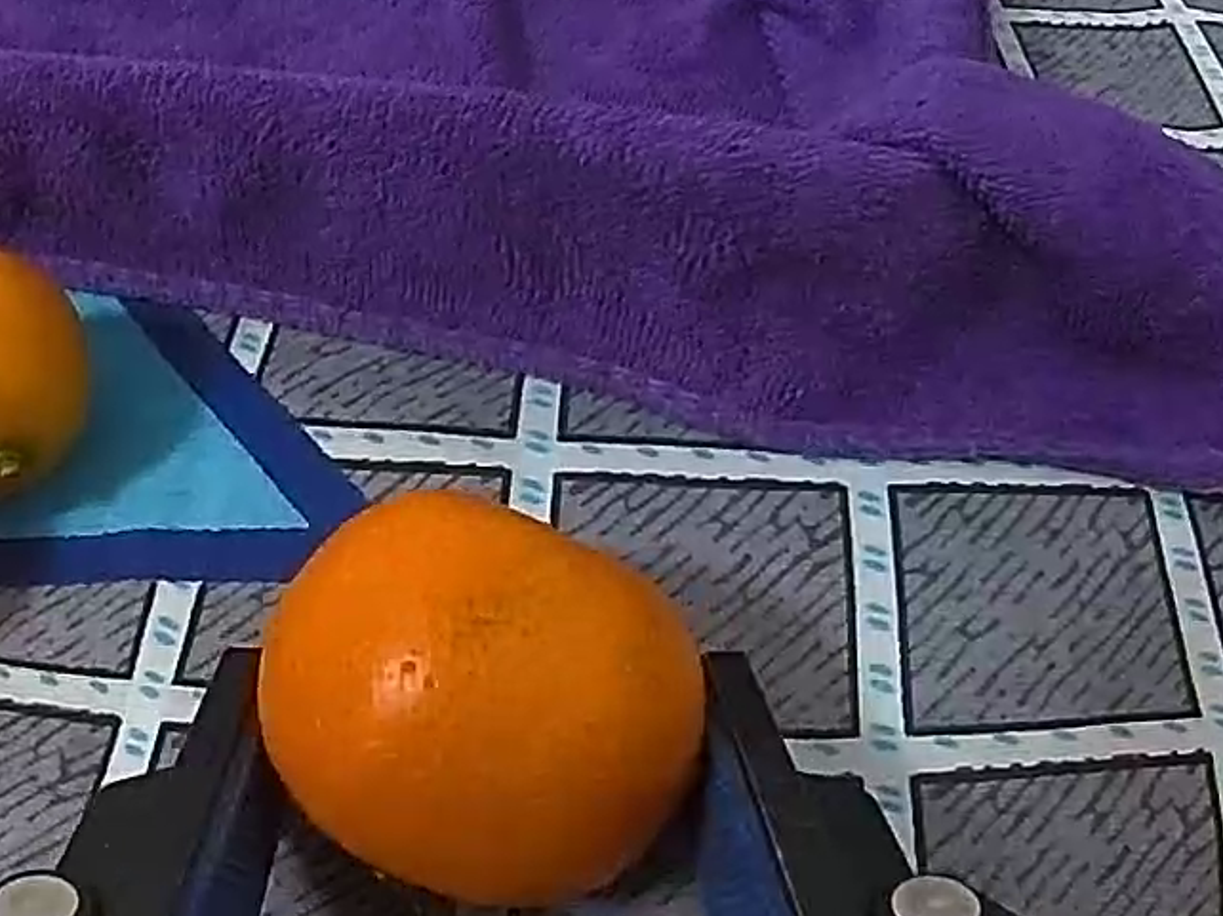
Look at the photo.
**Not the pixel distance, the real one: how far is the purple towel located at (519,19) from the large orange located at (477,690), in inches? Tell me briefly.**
Somewhere around 5.7 in.

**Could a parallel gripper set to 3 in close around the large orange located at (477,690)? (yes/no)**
yes

